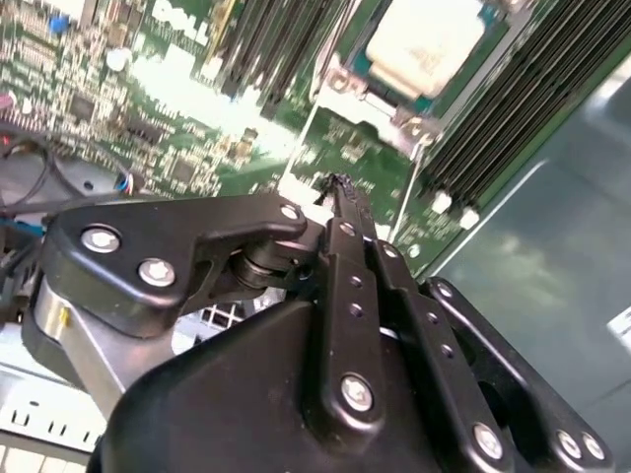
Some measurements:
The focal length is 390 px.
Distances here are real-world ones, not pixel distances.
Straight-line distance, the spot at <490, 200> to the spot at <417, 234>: 1.8 inches.
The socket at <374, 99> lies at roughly 7.6 inches from the camera.
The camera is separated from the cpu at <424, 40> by 7.0 inches.
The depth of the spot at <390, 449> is 2.6 inches.
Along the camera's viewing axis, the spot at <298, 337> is 3.2 inches out.
